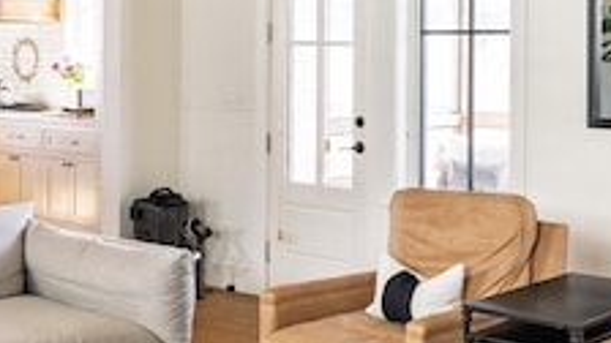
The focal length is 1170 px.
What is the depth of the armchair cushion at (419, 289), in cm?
412.1
